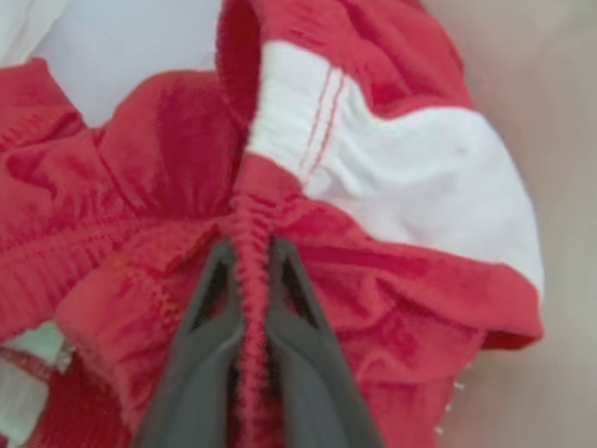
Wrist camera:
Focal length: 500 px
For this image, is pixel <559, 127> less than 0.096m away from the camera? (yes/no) no
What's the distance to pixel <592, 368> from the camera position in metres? 0.109
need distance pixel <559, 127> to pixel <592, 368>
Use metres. 0.056
